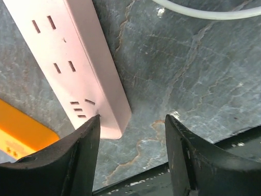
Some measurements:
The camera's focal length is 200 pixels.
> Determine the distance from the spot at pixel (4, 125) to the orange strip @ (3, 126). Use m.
0.002m
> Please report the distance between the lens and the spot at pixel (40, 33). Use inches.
4.9in
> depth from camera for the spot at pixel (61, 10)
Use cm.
10.9cm
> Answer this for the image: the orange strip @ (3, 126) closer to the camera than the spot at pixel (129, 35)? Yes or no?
No
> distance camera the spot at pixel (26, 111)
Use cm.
23.9cm
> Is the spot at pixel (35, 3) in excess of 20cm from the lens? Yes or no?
No
